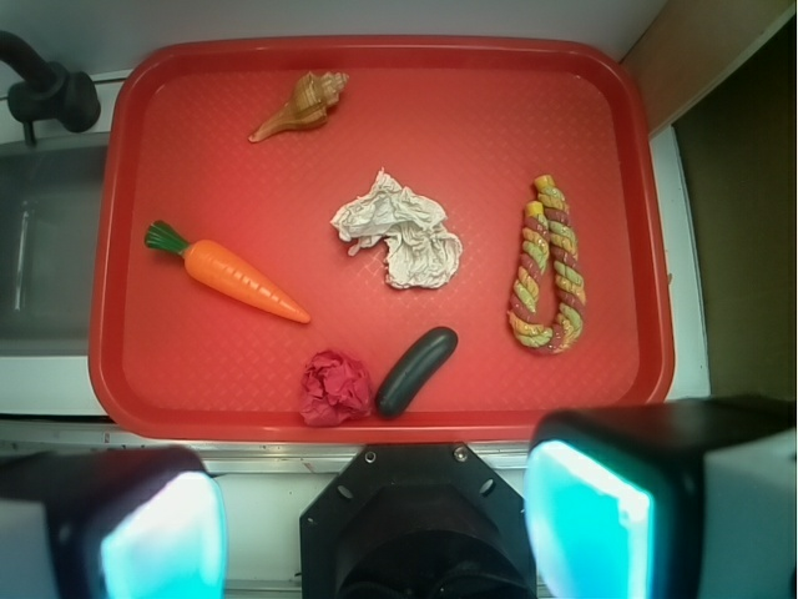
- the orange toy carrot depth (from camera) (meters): 0.275
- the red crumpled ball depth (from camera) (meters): 0.244
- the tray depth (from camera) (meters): 0.263
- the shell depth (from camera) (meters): 0.293
